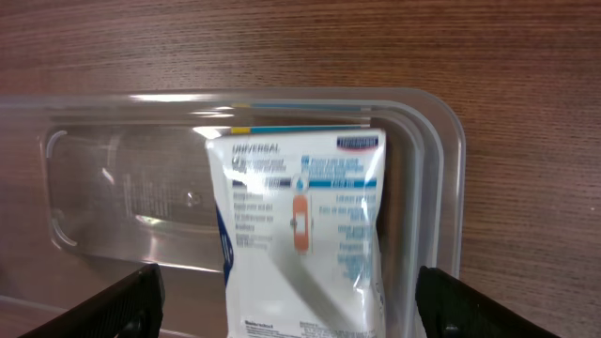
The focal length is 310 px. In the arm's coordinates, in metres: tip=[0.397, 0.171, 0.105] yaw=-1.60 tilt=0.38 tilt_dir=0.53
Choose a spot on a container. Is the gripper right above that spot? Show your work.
Container: at (107, 207)
Where the gripper would land: (316, 239)
Gap right in the picture ≈ -0.188 m
Gap up in the picture ≈ -0.014 m (measured in the arm's xy plane; from this camera angle, the point appears above the landing spot)
Picture right, in the arm's axes = (cos(yaw), sin(yaw)) = (cos(-1.60), sin(-1.60)) = (-0.029, -1.000)
Picture up, in the arm's axes = (-sin(yaw), cos(yaw)) = (1.000, -0.029)
Move = gap right × picture right + gap up × picture up = -0.188 × (-0.029, -1.000) + (-0.014) × (1.000, -0.029) = (-0.009, 0.188) m
New position = tip + move = (0.397, 0.171) + (-0.009, 0.188) = (0.388, 0.359) m
Length of the move = √((-0.009)² + 0.188²) = 0.188 m
Lined up (within 0.02 m)? 0.188 ≥ 0.02, so no
